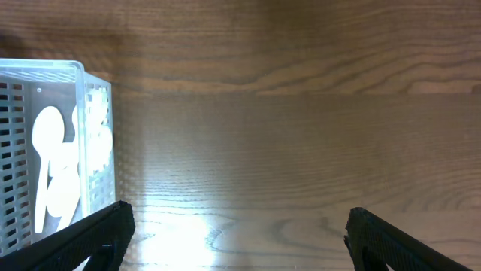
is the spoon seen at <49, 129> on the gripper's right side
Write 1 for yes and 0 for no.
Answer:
0
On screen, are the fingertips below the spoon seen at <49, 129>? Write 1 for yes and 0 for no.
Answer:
1.
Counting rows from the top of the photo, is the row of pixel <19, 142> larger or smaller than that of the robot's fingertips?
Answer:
The row number is smaller for pixel <19, 142>.
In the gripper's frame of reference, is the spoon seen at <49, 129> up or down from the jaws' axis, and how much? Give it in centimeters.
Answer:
The up/down offset of the spoon seen at <49, 129> from the tool axis, in gripper coordinates, is 5.3 cm down.
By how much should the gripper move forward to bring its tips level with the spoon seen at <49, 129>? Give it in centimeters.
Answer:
Ignoring sideways offset, the spoon seen at <49, 129> is ahead of the fingertips along the gripper's axis by 21.4 cm.
